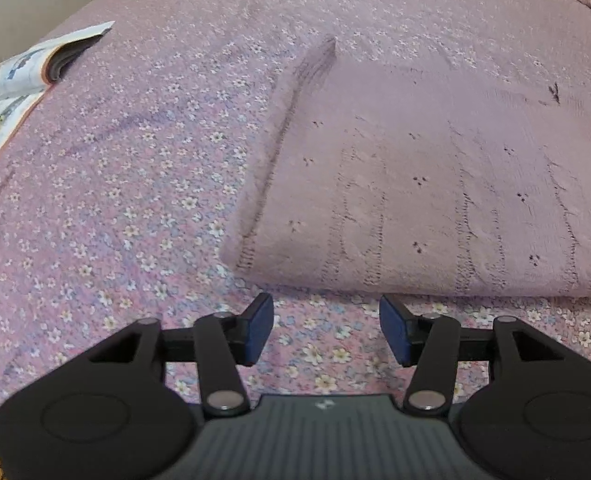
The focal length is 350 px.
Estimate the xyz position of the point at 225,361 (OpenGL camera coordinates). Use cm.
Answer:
(-1.7, -2.9, -7.8)

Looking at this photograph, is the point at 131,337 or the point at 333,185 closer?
the point at 131,337

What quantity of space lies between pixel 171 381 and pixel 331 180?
153mm

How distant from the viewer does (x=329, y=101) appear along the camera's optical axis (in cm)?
25.8

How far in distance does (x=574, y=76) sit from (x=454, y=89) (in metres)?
0.234

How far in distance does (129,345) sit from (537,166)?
27.2cm

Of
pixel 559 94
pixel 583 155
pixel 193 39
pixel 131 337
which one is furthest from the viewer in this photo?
pixel 193 39

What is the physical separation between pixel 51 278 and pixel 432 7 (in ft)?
1.882

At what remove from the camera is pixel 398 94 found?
0.870ft

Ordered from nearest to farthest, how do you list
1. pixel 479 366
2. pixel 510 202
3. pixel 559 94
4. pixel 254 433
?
pixel 254 433 → pixel 479 366 → pixel 510 202 → pixel 559 94

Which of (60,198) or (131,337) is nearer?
(131,337)

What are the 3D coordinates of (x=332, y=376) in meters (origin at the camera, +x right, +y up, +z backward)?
(0.018, -0.072, -0.170)

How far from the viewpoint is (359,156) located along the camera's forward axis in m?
0.220

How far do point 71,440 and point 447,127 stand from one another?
10.96 inches

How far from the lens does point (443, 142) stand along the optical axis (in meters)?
0.227

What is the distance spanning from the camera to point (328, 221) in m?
0.195

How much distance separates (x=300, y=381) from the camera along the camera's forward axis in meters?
0.170

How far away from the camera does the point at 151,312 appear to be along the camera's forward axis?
195 mm

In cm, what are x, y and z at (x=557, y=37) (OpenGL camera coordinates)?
(42.7, 33.2, -36.9)

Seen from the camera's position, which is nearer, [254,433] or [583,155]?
[254,433]

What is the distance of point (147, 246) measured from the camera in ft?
0.713

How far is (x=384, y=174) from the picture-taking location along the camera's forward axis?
21.2cm

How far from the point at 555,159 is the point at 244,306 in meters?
0.256
